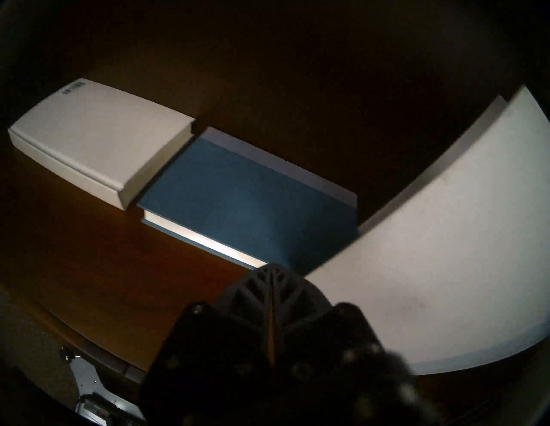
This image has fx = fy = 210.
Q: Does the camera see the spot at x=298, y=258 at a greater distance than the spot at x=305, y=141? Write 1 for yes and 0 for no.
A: 0
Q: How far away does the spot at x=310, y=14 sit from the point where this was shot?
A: 16.7 cm from the camera.
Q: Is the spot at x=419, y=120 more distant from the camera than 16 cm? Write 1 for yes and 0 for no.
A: 1
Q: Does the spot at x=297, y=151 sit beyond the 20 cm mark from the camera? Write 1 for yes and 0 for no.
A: 1
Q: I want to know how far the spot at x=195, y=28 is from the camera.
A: The spot at x=195, y=28 sits about 19.9 cm away.
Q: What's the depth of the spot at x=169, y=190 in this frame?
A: I'd estimate 21.4 cm.
